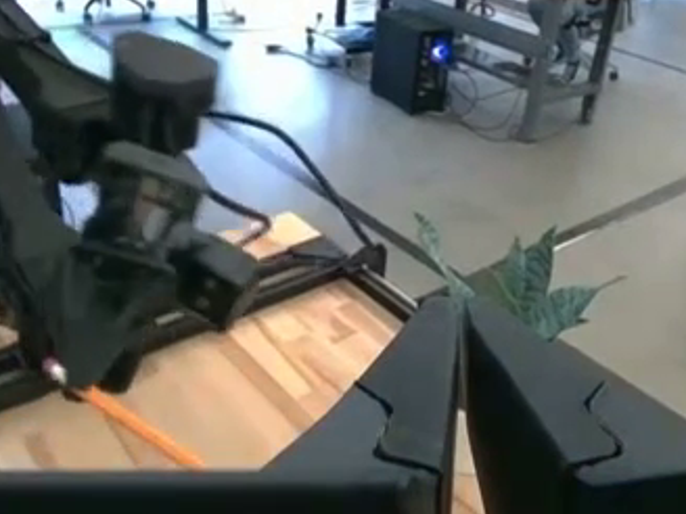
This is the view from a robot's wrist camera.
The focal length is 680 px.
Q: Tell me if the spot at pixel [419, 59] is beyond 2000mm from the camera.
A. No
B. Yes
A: B.
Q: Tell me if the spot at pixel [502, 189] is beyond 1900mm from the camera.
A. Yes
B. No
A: A.
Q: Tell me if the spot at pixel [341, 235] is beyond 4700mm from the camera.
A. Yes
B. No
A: B.
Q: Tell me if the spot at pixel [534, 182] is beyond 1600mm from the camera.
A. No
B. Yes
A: B.
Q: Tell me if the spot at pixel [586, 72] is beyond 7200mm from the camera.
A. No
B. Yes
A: A.
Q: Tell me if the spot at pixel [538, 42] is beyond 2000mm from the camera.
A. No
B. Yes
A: B.
